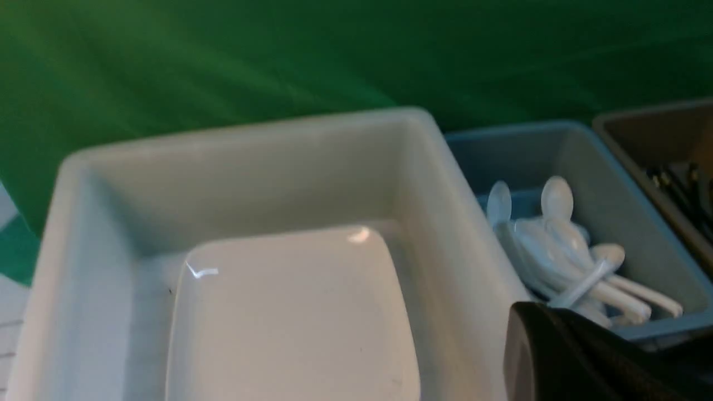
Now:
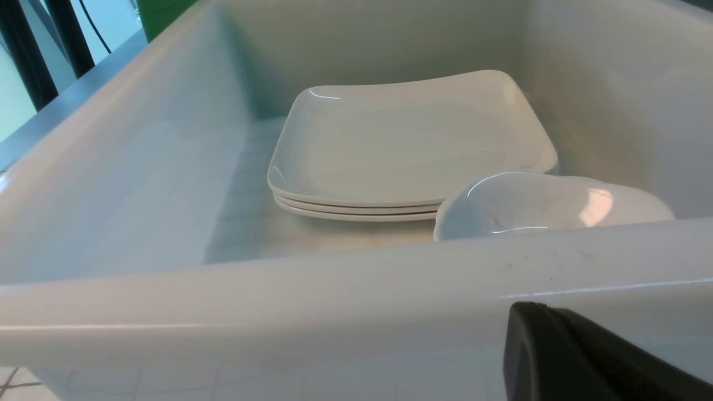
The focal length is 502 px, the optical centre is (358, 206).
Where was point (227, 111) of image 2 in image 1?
[111, 287]
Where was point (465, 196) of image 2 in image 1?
out of view
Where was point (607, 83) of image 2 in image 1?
[459, 301]
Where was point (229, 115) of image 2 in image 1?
[113, 287]
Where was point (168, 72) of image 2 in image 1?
[53, 335]
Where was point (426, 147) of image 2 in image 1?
[310, 333]
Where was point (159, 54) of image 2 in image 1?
[41, 316]
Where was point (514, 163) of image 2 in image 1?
[385, 365]
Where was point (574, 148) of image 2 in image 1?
[433, 322]
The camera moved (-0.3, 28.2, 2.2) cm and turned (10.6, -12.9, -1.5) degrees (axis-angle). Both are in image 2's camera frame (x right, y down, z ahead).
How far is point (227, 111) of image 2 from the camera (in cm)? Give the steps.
In image 1: (111, 287)
Lens distortion: small
With the camera's turn undone = (111, 287) rotated by (-10.6, 12.9, 1.5) degrees = (229, 371)
Shift in y = 371 - 111 = 260 px
Pixels from centre = 371 - 206 = 165 px
Depth = (focal length * move down - pixels from centre * move ahead) / shift = (502 * 28.2 - 165 * 2.2) / 260 = (14156.4 - 363) / 260 = 13793.4 / 260 = 53.1 cm
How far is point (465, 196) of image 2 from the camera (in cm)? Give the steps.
In image 1: out of view, so can't triangulate
Estimated depth: about 32.2 cm
